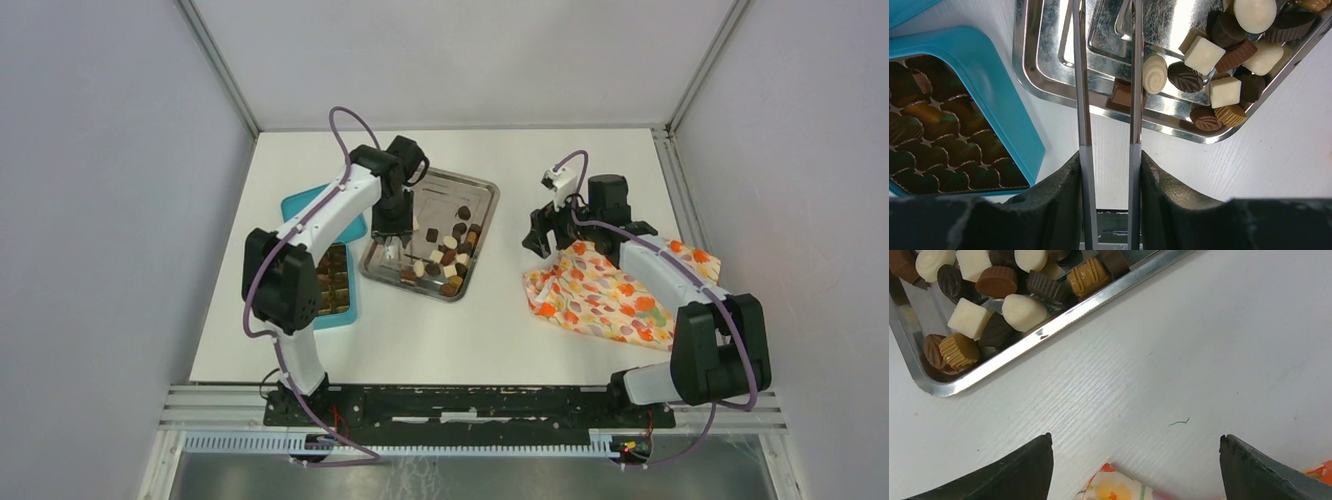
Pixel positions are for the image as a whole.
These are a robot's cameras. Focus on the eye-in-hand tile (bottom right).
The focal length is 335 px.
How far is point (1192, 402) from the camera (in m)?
0.256
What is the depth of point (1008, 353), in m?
0.275
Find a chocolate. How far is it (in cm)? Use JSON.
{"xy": [998, 282], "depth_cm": 27.1}
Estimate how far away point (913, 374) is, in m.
0.289
